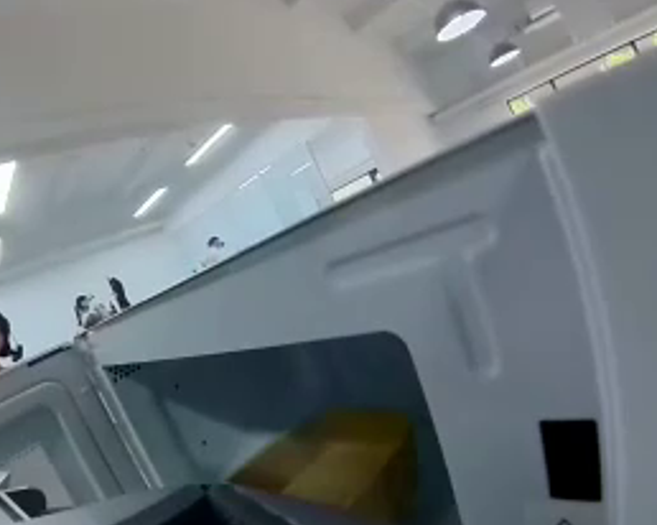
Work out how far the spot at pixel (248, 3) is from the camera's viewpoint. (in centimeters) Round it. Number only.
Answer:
365
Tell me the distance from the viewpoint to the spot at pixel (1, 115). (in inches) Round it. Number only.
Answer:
64
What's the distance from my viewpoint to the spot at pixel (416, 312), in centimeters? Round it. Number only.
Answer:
9
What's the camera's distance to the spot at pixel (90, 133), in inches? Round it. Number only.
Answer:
83
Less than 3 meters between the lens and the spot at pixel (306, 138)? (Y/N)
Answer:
N
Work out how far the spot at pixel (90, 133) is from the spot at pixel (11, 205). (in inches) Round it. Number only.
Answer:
103
